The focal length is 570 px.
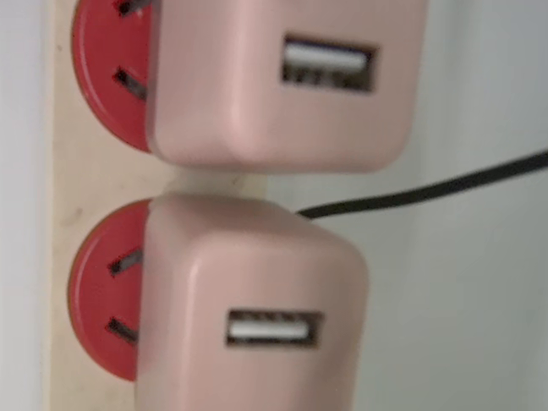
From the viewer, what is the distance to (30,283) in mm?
126

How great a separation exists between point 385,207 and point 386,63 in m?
0.080

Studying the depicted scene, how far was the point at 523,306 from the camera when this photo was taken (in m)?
0.175

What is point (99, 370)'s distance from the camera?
12.0 cm

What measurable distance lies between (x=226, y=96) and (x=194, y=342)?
0.097 feet

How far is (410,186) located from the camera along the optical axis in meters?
0.158

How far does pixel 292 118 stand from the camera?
7.4cm

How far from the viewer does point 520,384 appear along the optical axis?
0.585 feet

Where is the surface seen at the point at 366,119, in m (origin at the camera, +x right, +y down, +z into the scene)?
(0.011, -0.010, 0.079)

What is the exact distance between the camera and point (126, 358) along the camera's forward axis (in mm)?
116

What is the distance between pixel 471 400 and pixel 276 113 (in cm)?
13.2

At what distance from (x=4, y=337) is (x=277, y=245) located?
0.274ft

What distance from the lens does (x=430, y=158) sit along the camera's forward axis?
0.159m

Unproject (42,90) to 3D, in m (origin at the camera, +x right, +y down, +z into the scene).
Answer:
(-0.052, -0.024, 0.124)

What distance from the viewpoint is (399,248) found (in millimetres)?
159

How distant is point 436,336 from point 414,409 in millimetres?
21

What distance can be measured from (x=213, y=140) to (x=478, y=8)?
10.5 cm

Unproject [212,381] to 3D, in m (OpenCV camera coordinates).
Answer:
(-0.009, 0.022, 0.074)
